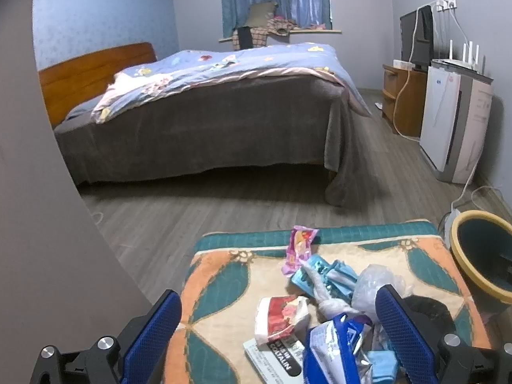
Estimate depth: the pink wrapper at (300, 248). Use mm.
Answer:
431 mm
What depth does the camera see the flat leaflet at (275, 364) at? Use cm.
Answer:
27.6 cm
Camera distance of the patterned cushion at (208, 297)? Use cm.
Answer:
38.3 cm
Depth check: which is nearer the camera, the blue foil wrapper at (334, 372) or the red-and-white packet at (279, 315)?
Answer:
the blue foil wrapper
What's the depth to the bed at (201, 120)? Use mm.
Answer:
886 mm
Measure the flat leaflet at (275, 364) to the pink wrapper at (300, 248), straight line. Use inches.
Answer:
8.3 in
